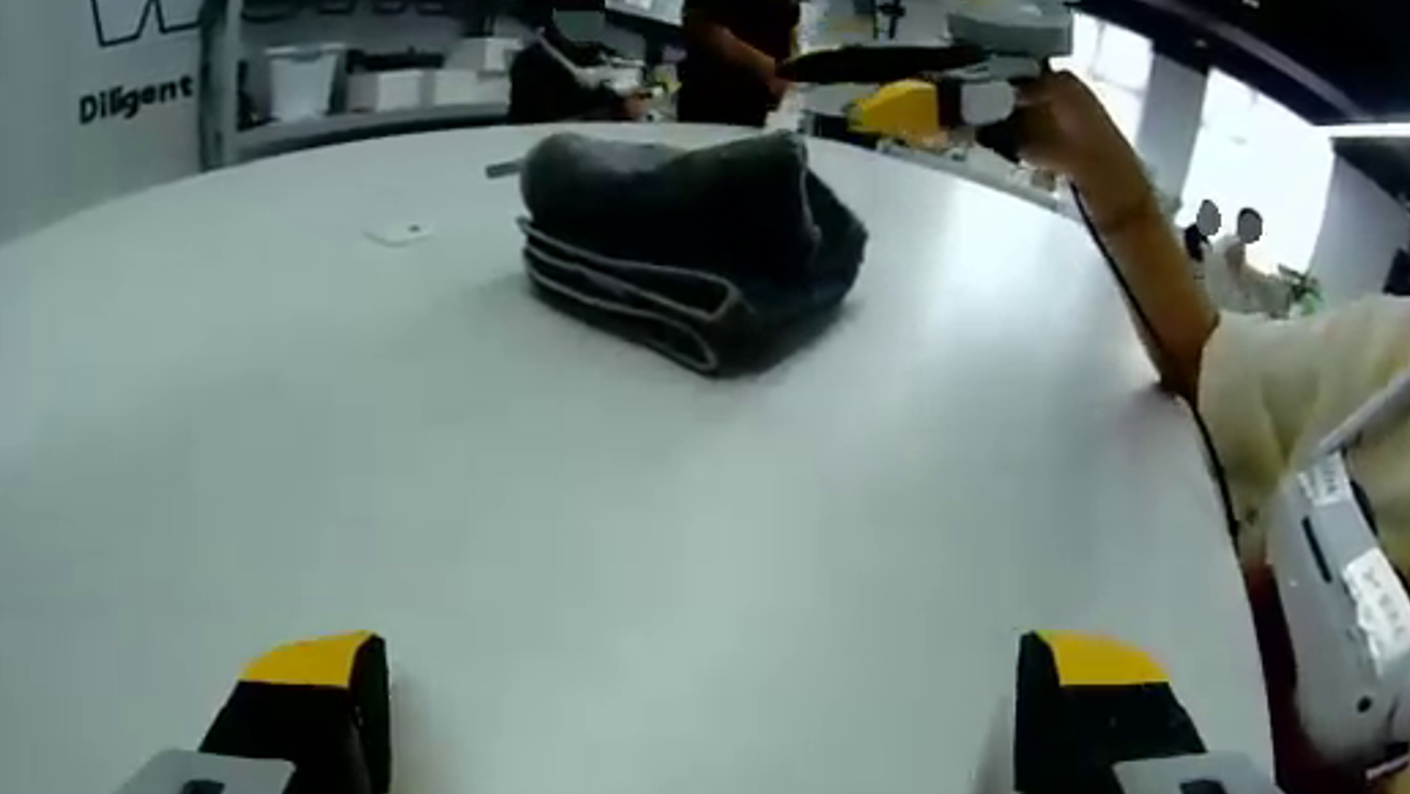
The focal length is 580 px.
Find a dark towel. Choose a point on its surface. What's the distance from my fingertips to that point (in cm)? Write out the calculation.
Where the fingertips would meet: at (686, 612), depth ≈ 12.4 cm
Dark towel: at (715, 253), depth ≈ 27.9 cm
Ahead = object depth - fingertip depth = 27.9 - 12.4 = 15.5 cm
Right of the fingertips ≈ 1.2 cm
Down from the fingertips ≈ -11.6 cm
Total distance = √(ahead² + right² + down²) = √(15.5² + 1.2² + (-11.6)²) = 19.4 cm
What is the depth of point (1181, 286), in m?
0.298
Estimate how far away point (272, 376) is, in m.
0.216
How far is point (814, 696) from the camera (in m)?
0.135
